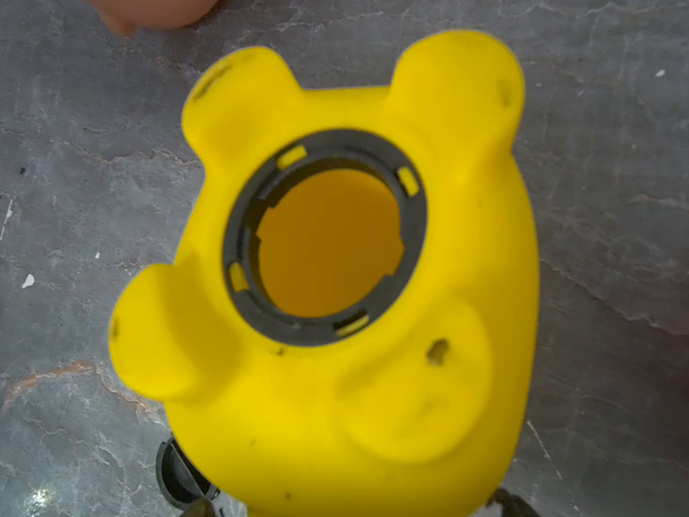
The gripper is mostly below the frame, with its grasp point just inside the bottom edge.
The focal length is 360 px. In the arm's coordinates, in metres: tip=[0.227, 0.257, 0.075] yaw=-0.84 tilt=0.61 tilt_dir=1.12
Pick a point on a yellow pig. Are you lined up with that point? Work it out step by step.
Yellow pig: at (353, 424)
Where the gripper would land if lowered vertically: (397, 447)
Error right in the picture ≈ 0.010 m, ignoring height (the point only appears left of the landing spot because of the viewpoint)
Error up in the picture ≈ 0.030 m
Picture right, in the arm's axes = (cos(yaw), sin(yaw)) = (cos(-0.84), sin(-0.84)) = (0.667, -0.745)
Picture up, in the arm's axes = (-sin(yaw), cos(yaw)) = (0.745, 0.667)
Move = error right × picture right + error up × picture up = 0.010 × (0.667, -0.745) + 0.030 × (0.745, 0.667) = (0.029, 0.013) m
Goal = tip + move = (0.227, 0.257) + (0.029, 0.013) = (0.256, 0.270) m
Distance to move = √(0.029² + 0.013²) = 0.032 m
Lined up (within 0.02 m)? 0.032 ≥ 0.02, so no
